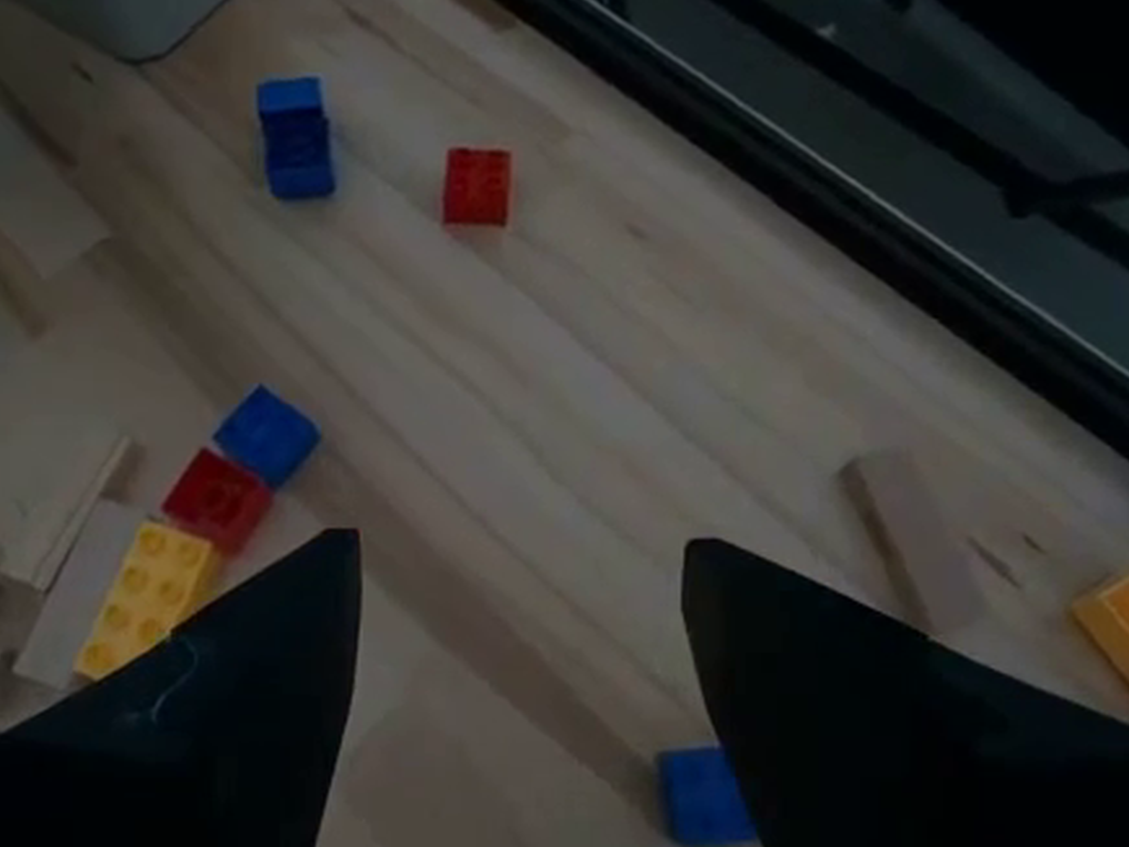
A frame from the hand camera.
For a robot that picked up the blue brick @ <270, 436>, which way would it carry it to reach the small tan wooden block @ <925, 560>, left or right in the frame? Right
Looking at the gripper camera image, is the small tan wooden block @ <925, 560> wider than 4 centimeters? No
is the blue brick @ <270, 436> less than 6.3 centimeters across Yes
